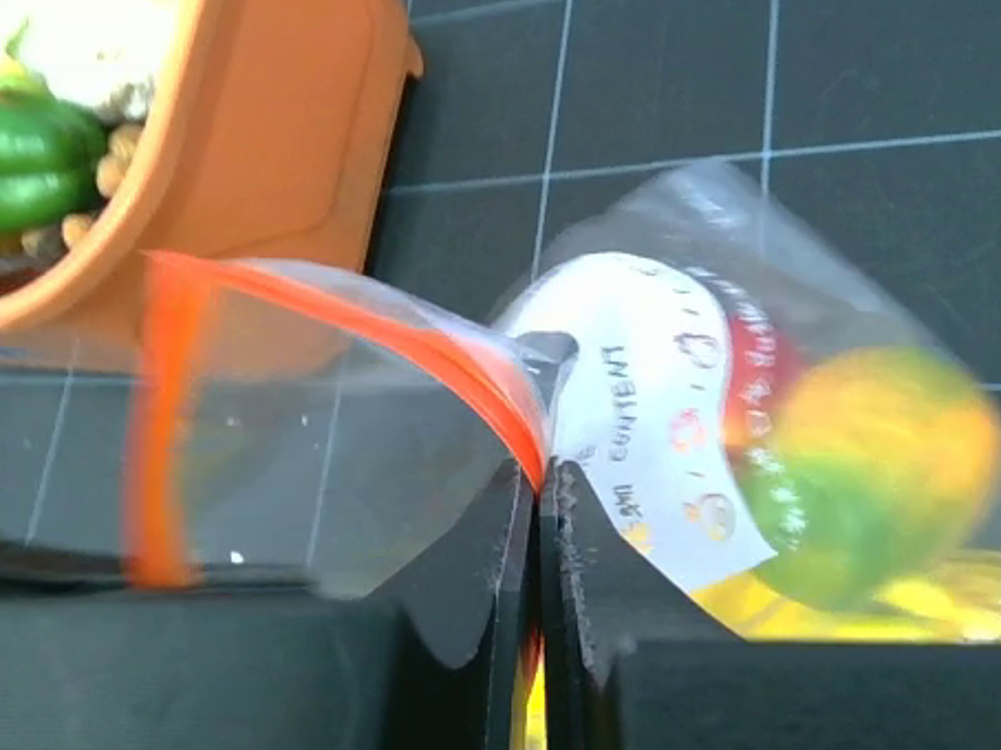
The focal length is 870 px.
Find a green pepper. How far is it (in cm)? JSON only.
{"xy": [3, 162], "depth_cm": 43.0}
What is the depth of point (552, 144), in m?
0.436
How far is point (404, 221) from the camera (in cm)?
45.9
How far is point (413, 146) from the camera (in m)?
0.471
